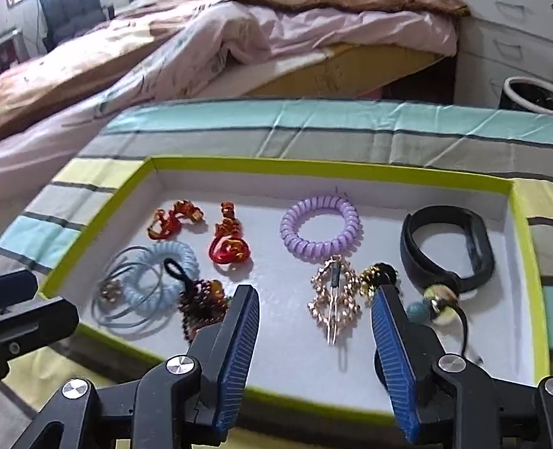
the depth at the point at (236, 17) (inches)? 28.1
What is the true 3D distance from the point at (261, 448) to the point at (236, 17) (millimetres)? 805
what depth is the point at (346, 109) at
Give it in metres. 0.344
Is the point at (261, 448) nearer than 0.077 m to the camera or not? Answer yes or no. no
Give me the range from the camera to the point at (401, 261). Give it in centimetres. 20.6
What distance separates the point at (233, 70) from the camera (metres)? 0.797
